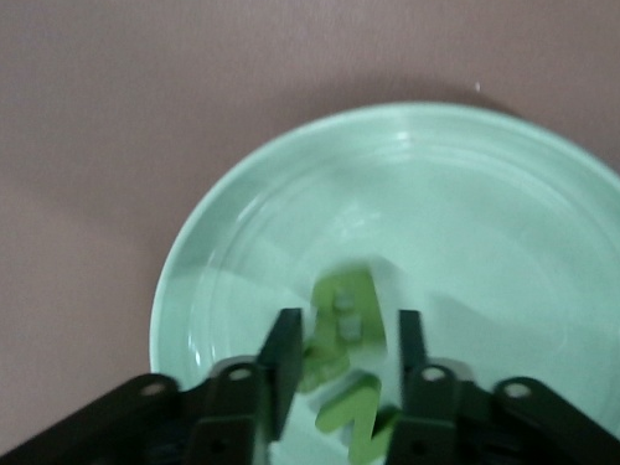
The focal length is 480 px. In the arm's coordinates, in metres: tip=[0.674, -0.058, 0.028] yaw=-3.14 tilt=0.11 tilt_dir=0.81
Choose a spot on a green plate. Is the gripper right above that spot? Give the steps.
Green plate: at (538, 267)
Where the gripper would land: (355, 325)
Offset right in the picture ≈ 0.069 m
Offset up in the picture ≈ 0.023 m
Picture right, in the arm's axes = (cos(yaw), sin(yaw)) = (cos(-3.14), sin(-3.14)) = (-1.000, -0.002)
Picture up, in the arm's axes = (-sin(yaw), cos(yaw)) = (0.002, -1.000)
Move = offset right × picture right + offset up × picture up = 0.069 × (-1.000, -0.002) + 0.023 × (0.002, -1.000) = (-0.069, -0.023) m
New position = tip + move = (0.674, -0.058) + (-0.069, -0.023) = (0.605, -0.081) m
Length of the move = √((-0.069)² + (-0.023)²) = 0.073 m
Lined up (within 0.02 m)? 0.073 ≥ 0.02, so no
